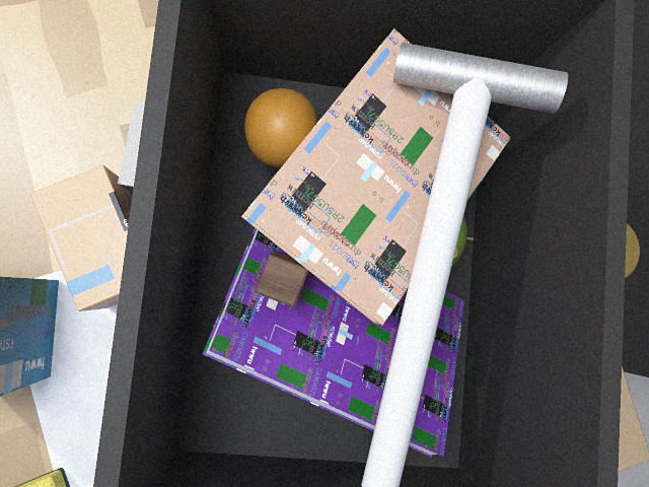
1. How far away does the hammer located at column 443, row 222 sit from the point where this was shot?
[a] 0.339 metres
[b] 0.157 metres
a
2. Find the distance between pixel column 54, row 178 and the camera.
[a] 0.284 metres
[b] 0.503 metres
b
3. Judge whether the book located at column 365, row 185 lies more than 0.18 metres away from the camera.
[a] Yes
[b] No
a
4. Depth reading at the box located at column 87, row 233?
[a] 0.426 metres
[b] 0.724 metres
a
5. Order pixel column 636, row 324 and pixel column 354, row 8 by distance to the camera: which is closest?
[a] pixel column 636, row 324
[b] pixel column 354, row 8
b
6. For this image, determine the depth of pixel column 41, row 251.
[a] 1.044 metres
[b] 0.496 metres
b
